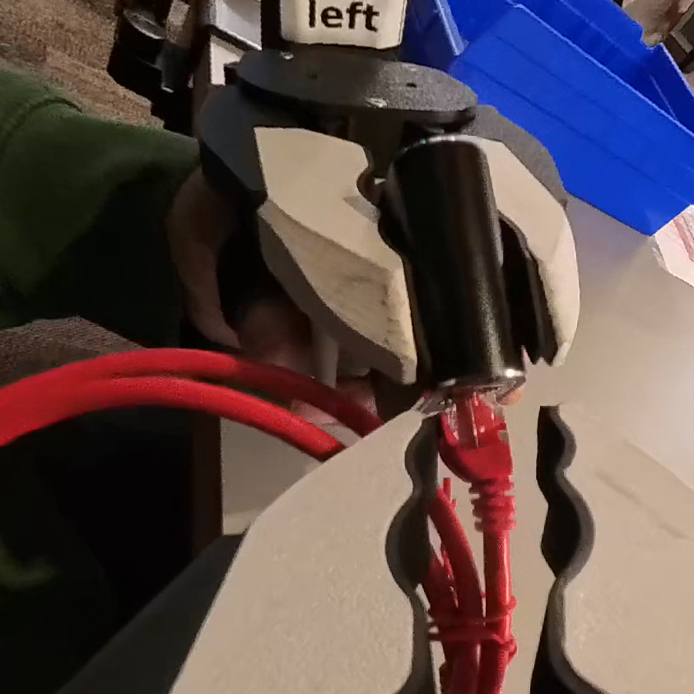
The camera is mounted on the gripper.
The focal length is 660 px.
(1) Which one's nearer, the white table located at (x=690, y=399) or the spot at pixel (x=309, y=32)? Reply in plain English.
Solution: It's the spot at pixel (x=309, y=32).
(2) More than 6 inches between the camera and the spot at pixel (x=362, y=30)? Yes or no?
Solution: yes
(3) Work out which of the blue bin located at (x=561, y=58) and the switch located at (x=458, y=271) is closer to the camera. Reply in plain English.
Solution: It looks like the switch is nearer.
